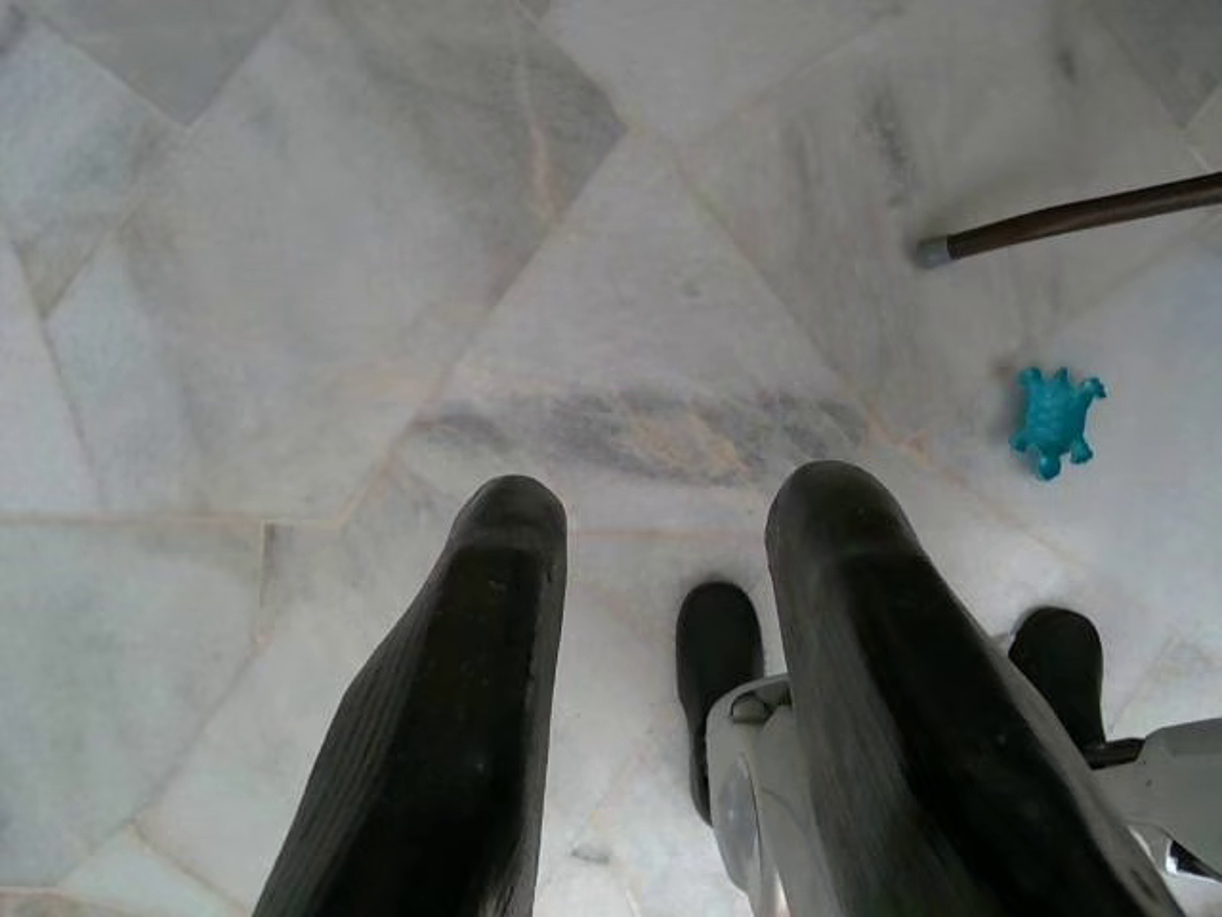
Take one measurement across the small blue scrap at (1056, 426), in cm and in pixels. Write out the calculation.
True size: about 8.8 cm
Endpoints: (1050, 479), (1063, 369)
Apparent size = sqrt((1063 - 1050)^2 + (479 - 369)^2) = 111 px
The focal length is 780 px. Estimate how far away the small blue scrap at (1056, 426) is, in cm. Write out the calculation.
Distance from the camera = focal length * true size / apparent size = 780 * 8.8 / 111 = 61.8 cm
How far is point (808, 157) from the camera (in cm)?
64.7
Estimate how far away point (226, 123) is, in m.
0.668
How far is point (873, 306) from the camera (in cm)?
63.8
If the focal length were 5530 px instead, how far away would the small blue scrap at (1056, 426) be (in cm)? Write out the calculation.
Distance from the camera = focal length * true size / apparent size = 5530 * 8.8 / 111 = 438.4 cm
